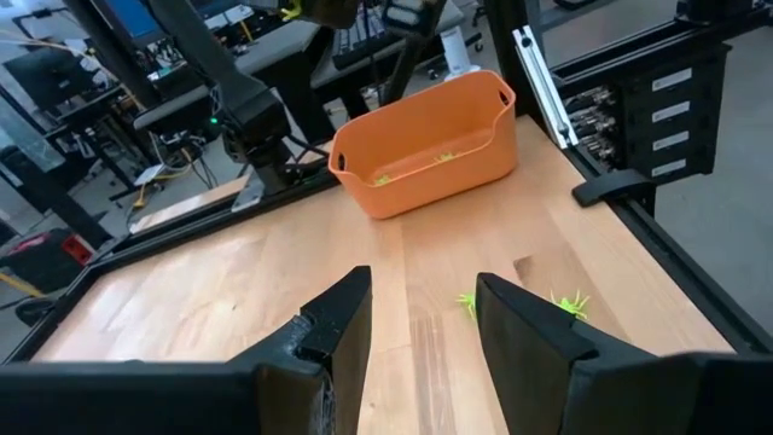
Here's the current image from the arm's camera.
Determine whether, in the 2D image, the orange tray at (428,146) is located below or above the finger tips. above
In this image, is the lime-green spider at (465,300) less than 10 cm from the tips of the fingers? no
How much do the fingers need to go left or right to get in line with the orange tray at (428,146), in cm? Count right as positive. +3.9
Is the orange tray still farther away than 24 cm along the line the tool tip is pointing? yes
